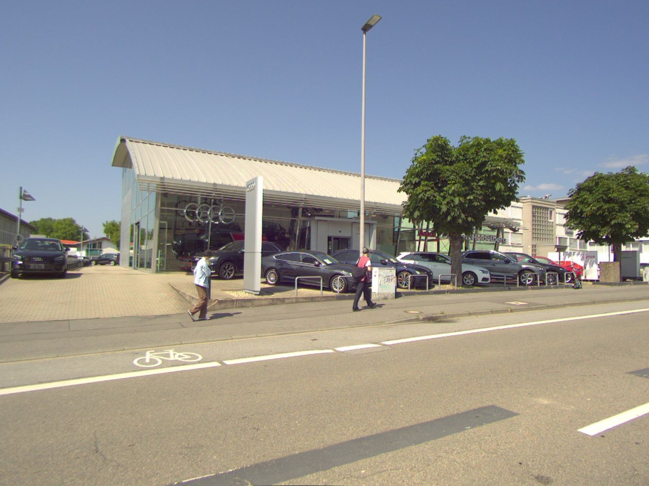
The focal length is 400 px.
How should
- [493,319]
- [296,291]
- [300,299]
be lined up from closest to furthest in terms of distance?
[493,319]
[300,299]
[296,291]

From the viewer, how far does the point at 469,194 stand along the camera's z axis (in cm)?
1621

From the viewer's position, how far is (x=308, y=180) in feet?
80.2

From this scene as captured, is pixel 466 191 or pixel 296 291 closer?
pixel 296 291

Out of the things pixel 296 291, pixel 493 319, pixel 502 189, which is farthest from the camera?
pixel 502 189

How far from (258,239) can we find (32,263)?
889cm

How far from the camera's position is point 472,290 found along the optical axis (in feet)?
53.0

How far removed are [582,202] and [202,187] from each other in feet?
73.9

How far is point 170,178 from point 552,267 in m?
20.8

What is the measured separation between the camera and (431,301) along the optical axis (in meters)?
13.0

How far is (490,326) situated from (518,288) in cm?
976

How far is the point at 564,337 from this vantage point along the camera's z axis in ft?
25.1

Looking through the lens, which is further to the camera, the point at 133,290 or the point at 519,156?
the point at 519,156

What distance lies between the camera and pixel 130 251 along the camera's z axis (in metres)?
25.7

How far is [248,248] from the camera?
1334cm

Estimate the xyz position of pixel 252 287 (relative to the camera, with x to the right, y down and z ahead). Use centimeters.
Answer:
(-239, 143, 1309)

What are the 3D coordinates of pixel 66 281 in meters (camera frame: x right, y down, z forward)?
(-9.23, 1.31, 13.77)

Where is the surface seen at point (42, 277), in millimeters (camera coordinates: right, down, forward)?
(-10578, 1245, 14392)

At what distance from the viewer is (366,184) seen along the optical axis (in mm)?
27816

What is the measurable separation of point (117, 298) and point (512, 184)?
50.3ft

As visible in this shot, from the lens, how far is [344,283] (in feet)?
47.3

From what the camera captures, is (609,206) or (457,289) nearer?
(457,289)

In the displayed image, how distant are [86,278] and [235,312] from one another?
8.00m
